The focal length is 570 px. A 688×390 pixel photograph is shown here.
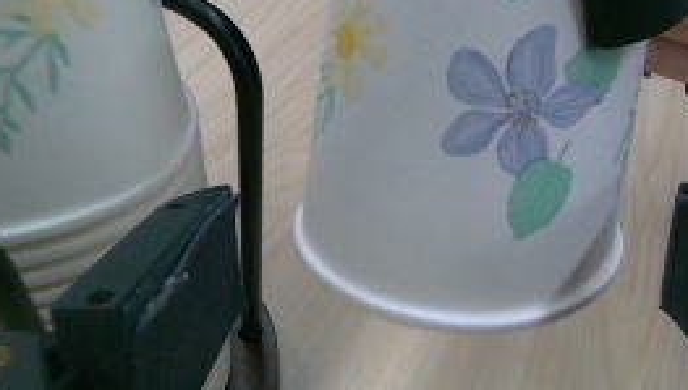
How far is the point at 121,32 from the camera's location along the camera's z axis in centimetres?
10.2

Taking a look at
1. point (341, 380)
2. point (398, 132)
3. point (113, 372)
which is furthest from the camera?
point (341, 380)

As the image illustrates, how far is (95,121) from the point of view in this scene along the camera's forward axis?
0.340 feet

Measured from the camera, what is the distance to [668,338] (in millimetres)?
238

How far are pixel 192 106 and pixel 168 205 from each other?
0.053 m

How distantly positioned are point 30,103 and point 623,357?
0.756 ft

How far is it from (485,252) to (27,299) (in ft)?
0.253

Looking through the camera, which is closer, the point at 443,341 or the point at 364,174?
the point at 364,174

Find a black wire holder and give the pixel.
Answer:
(252, 145)

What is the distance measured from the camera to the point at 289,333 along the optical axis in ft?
0.740

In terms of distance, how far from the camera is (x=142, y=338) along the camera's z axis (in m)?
0.067

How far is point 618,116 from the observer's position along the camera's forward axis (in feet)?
0.292

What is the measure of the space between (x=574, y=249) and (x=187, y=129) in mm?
85

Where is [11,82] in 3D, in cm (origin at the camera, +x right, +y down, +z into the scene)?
(-5.1, -1.7, 9.2)

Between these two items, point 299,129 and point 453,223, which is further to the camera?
point 299,129

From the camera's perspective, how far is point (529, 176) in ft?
0.287

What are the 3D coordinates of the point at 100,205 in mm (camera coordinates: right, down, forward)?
(-45, 2, 111)

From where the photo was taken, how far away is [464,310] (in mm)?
97
